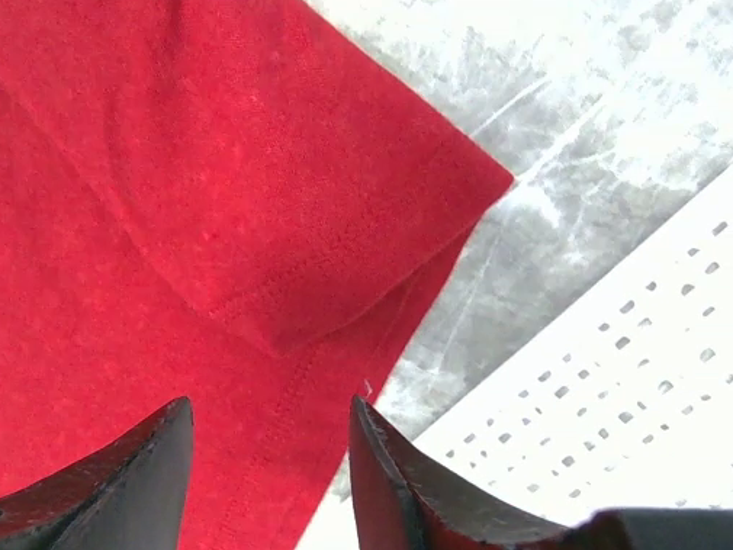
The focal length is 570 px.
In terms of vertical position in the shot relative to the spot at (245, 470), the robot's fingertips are further up.
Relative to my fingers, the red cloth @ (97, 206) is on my left.
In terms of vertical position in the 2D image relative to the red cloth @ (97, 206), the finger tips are further down.
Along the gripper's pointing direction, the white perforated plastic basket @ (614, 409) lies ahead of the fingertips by 4.9 cm.
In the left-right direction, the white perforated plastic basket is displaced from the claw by 14.1 cm right.
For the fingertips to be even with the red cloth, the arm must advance 6.5 cm.
